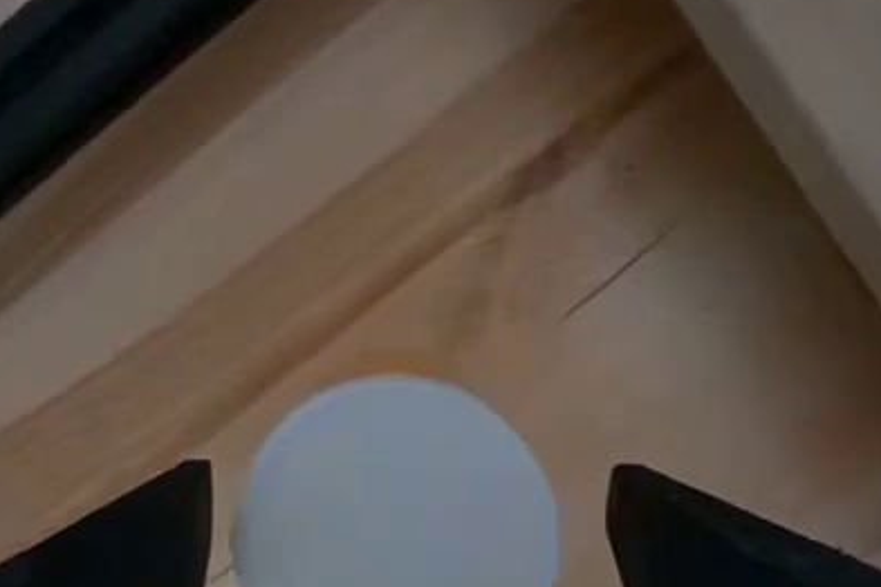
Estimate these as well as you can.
Input: Work out how far left or right the white cap is from the claw. In cm, please. Positive means right.
Output: -0.5
Input: For this image, determine the depth of the white cap. In cm, please.
Output: 9.6
